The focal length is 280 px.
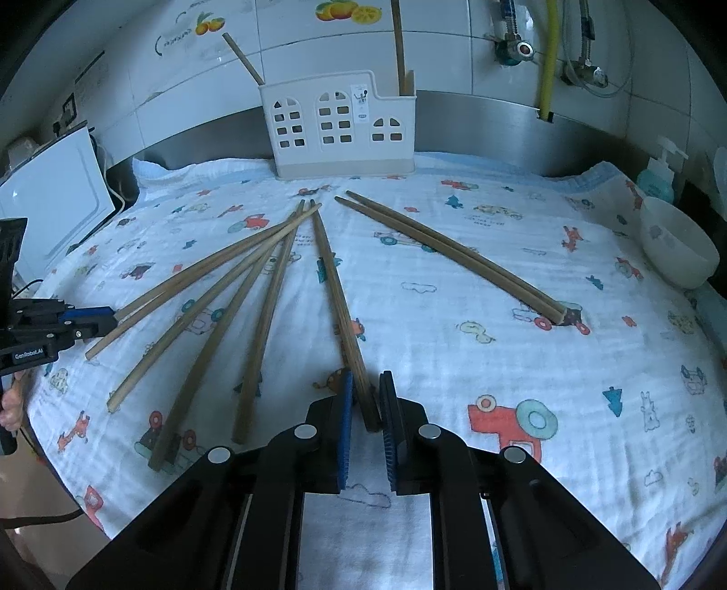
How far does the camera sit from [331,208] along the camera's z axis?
26.3 centimetres

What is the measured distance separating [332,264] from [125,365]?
172mm

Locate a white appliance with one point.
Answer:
(50,200)

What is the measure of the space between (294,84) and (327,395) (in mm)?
332

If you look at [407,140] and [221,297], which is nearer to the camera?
[221,297]

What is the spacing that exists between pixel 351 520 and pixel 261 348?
10.0 centimetres

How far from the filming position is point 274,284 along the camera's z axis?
18.1 cm

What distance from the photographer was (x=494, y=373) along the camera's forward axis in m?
0.13

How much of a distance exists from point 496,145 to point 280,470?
0.47m

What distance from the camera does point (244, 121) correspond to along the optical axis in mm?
362

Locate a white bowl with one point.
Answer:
(677, 245)

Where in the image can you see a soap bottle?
[659,175]

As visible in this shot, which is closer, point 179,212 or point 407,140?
point 407,140

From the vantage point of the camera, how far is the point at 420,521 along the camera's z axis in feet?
0.27

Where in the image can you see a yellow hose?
[548,55]

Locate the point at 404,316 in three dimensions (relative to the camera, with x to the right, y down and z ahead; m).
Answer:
(0.024, 0.004, 0.159)

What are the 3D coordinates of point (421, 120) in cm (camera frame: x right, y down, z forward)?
(8.9, -28.3, 34.4)

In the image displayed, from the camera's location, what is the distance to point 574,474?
0.269 feet

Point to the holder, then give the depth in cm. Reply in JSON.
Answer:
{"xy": [341, 125], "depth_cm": 28.4}

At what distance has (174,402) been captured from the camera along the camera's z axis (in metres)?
0.12

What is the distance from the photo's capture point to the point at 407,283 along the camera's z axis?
0.586 ft

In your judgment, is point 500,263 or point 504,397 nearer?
point 504,397
